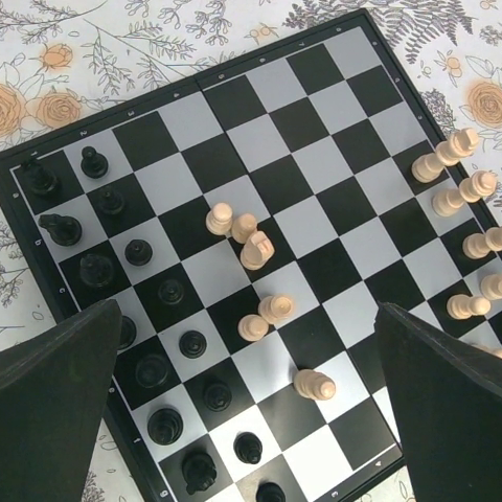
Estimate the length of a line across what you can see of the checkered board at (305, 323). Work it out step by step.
Real size ≈ 27.6 cm
Opposite edges: (185, 80), (382, 476)
Apparent size = sqrt((382 - 185)^2 + (476 - 80)^2) = 442 px
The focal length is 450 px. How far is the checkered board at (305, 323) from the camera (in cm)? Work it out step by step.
Distance from the camera = focal length * real size / apparent size = 450 * 27.6 / 442 = 28.1 cm
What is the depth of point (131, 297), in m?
0.261
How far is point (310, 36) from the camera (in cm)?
31.6
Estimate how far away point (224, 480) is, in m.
0.251
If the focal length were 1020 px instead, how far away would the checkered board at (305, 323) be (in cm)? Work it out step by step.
Distance from the camera = focal length * real size / apparent size = 1020 * 27.6 / 442 = 63.7 cm
